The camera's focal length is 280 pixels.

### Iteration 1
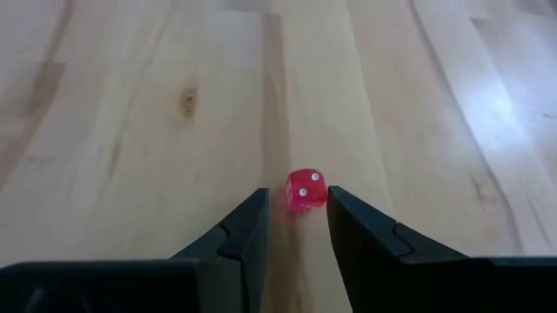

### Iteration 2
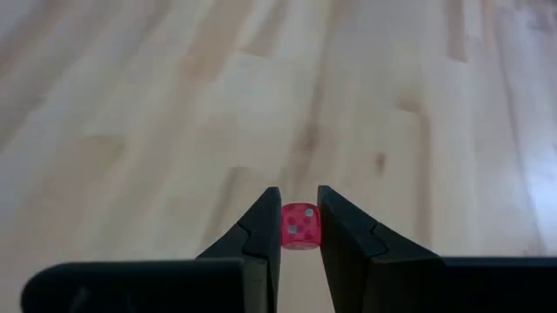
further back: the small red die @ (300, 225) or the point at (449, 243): point at (449, 243)
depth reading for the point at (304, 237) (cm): 9.2
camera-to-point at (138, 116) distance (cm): 25.3
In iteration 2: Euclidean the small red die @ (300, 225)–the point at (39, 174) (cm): 23.1
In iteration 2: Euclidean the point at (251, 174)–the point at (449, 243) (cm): 17.3
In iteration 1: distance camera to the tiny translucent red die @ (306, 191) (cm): 11.0
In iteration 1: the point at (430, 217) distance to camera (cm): 12.3
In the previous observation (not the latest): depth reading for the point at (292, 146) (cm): 13.1
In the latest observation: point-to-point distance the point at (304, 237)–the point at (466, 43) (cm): 38.1
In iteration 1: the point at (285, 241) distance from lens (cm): 11.2
